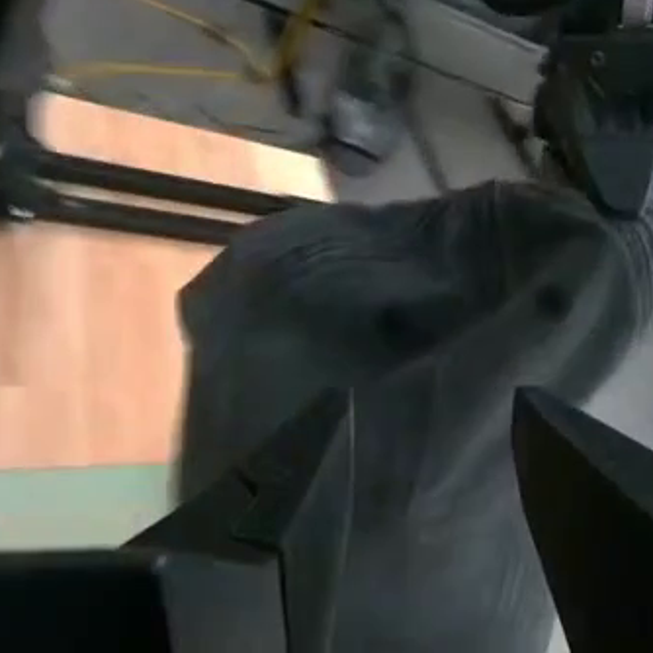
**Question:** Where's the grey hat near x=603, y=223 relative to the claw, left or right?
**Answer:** right

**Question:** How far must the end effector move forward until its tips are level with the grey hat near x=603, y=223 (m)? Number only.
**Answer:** 0.096

